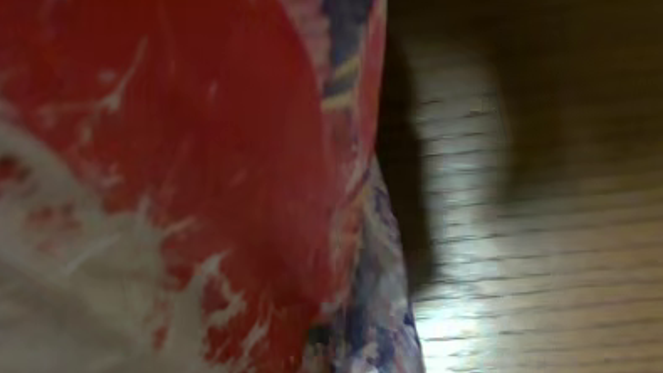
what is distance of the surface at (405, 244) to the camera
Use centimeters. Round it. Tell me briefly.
The distance between the lens and the surface at (405, 244) is 12 cm.
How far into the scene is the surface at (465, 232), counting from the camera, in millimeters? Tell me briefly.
Measured from the camera, the surface at (465, 232) is 112 mm away.
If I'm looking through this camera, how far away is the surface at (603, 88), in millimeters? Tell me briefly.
The surface at (603, 88) sits 94 mm from the camera.
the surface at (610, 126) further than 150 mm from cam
No
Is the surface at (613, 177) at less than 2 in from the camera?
No
